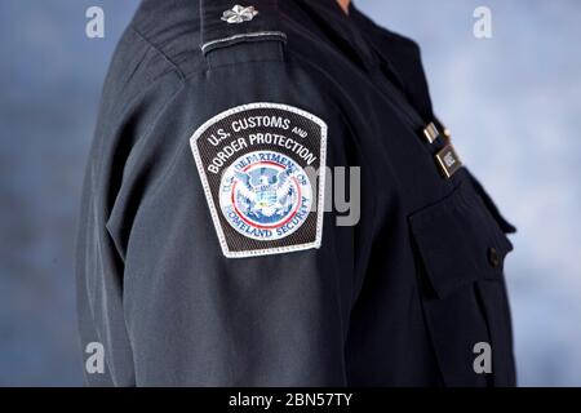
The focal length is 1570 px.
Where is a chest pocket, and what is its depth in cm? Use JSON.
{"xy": [464, 287], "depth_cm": 123.7}
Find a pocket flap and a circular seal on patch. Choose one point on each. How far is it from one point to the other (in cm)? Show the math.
Pocket flap: at (458, 241), depth ≈ 125.0 cm
Circular seal on patch: at (265, 195), depth ≈ 107.3 cm
Gap across the image ≈ 15.6 cm
Depth gap = 125.0 - 107.3 = 17.7 cm
Straight-line distance = √(gap across the image² + depth gap²) = √(15.6² + 17.7²) = 23.6 cm
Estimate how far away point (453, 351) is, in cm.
120.5
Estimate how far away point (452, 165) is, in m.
1.277
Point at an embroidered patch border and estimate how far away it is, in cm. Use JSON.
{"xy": [216, 196], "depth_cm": 106.8}
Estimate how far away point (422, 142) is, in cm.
125.3
